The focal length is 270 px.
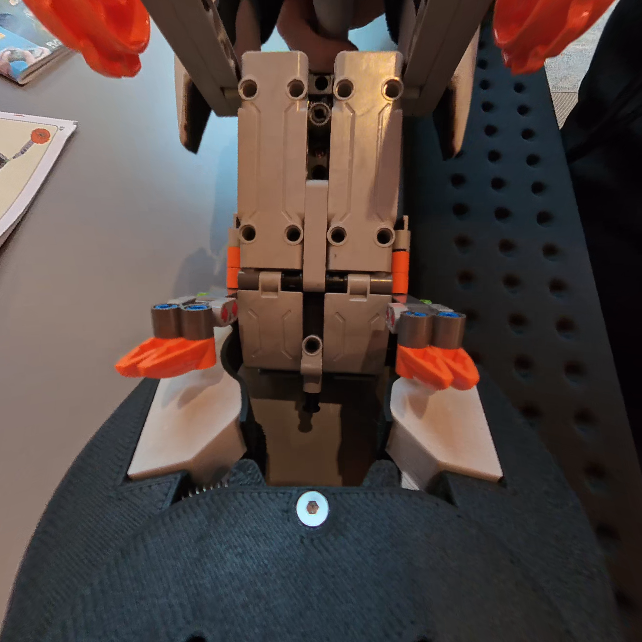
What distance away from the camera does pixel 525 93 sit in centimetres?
18.3

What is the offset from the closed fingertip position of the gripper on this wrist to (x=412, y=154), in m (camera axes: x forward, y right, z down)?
(0.018, 0.059, -0.091)

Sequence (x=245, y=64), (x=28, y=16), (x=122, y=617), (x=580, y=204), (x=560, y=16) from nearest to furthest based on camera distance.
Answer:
(x=122, y=617), (x=560, y=16), (x=245, y=64), (x=580, y=204), (x=28, y=16)

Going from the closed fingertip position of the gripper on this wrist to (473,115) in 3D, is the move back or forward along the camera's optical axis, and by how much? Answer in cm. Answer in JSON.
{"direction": "forward", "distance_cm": 2.3}

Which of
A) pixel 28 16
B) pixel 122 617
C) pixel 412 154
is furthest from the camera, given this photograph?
pixel 28 16

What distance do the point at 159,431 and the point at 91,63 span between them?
0.326 ft

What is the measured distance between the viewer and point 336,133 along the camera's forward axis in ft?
0.302

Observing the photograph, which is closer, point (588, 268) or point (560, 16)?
point (560, 16)

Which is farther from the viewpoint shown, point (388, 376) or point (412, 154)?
point (412, 154)

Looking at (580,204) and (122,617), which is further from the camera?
(580,204)

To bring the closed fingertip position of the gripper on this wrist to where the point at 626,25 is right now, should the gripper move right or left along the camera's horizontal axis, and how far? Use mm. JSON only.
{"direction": "right", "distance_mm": 197}

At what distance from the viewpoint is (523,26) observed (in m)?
0.065

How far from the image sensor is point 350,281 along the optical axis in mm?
96

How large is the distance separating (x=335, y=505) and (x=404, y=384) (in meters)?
0.040

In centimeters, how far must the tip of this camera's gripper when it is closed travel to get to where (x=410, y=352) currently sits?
9.2

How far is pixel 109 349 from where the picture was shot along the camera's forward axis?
14.9 centimetres

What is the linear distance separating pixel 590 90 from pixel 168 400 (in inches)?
12.91

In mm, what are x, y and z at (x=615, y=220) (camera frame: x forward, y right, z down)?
(187, 204, -70)

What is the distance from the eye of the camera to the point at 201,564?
44 mm

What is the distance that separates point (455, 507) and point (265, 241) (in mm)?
90

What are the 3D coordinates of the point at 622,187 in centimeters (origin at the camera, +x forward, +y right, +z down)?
(18.2, 20.3, -9.0)

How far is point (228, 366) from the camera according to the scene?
9.4 cm

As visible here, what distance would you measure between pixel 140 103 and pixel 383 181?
0.750ft

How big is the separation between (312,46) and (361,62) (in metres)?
0.092

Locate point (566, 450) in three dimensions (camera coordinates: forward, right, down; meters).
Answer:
(0.116, 0.106, 0.056)

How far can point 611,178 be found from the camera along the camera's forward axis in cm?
18.6

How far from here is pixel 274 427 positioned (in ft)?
0.450
